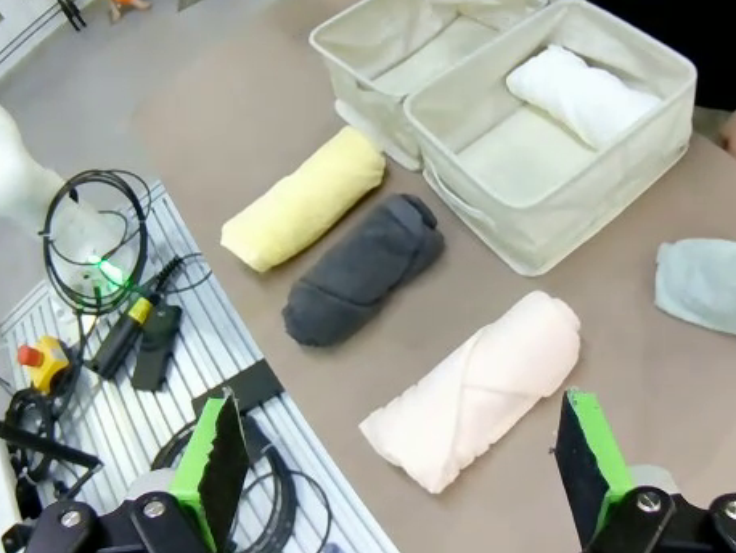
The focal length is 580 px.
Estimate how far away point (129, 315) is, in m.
0.918
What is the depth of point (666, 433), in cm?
51.4
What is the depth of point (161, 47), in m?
2.895
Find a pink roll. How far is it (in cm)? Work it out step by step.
Pixel: (447, 420)
Endpoints: (393, 463), (570, 309)
Apparent size = √((570 - 393)² + (463 - 309)²) = 235 px
Real size ≈ 21.9 cm
Depth = focal length × real size / apparent size = 580 × 21.9 / 235 = 54.1 cm
